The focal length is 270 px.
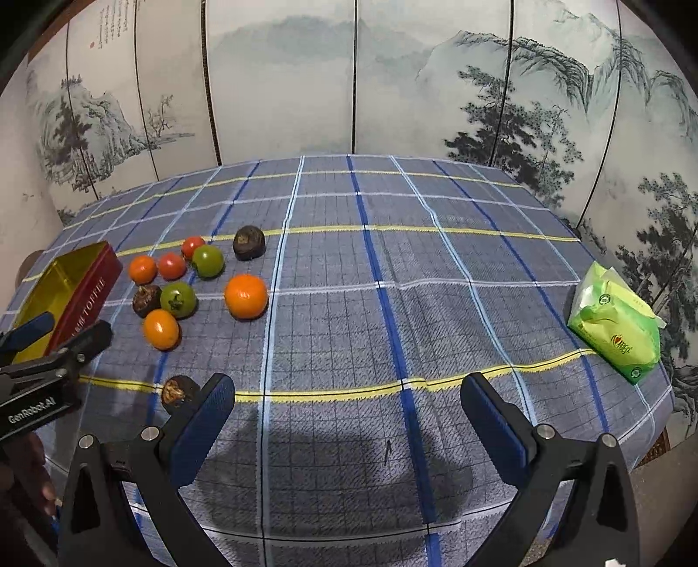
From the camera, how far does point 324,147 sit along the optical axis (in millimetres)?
849

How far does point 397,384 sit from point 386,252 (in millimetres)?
165

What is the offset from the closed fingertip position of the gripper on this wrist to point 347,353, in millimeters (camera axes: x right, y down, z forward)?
(-1, 10, 85)

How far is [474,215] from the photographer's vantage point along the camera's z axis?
0.39 meters

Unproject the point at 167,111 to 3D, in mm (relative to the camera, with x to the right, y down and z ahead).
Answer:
(-738, -755, 719)

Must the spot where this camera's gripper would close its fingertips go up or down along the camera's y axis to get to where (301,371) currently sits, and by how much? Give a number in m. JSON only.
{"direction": "down", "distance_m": 0.023}

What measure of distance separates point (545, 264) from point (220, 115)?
1012 mm

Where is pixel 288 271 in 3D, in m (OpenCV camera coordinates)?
(-0.063, -0.026, 0.284)

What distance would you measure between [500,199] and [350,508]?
54.3 centimetres

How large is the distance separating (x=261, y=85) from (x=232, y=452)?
96.7 cm

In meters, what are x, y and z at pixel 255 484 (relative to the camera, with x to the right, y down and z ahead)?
(-0.061, 0.126, 0.138)

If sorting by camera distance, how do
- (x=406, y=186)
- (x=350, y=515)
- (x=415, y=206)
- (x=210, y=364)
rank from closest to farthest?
(x=350, y=515) < (x=210, y=364) < (x=415, y=206) < (x=406, y=186)

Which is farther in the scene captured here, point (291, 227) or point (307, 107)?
point (307, 107)

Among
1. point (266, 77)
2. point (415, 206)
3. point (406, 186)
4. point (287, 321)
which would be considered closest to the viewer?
point (287, 321)

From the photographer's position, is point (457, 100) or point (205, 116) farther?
point (205, 116)

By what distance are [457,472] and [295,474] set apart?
0.11 m

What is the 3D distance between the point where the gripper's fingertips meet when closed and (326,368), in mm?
80

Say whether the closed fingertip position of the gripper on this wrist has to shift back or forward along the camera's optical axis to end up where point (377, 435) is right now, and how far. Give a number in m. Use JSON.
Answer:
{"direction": "forward", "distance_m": 0.037}

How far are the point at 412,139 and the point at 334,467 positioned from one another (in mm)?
941

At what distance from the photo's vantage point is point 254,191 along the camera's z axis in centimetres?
43.4

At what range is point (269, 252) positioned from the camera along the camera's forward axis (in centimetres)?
30.7

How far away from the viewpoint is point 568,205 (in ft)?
2.50

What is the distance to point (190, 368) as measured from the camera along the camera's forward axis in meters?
0.20

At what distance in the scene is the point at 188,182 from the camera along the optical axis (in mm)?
501

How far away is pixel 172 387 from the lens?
0.537ft

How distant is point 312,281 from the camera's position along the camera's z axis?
0.895 feet

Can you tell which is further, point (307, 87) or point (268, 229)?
point (307, 87)
